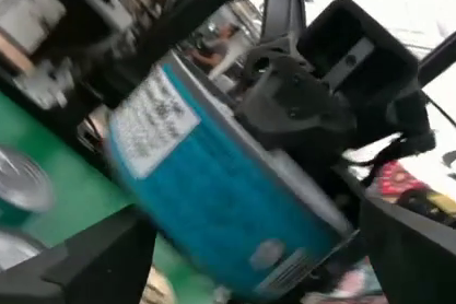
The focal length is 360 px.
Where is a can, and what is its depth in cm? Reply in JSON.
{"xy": [215, 207], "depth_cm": 8.7}
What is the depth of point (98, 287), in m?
0.07
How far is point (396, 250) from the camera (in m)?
0.09
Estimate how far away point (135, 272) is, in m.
0.08
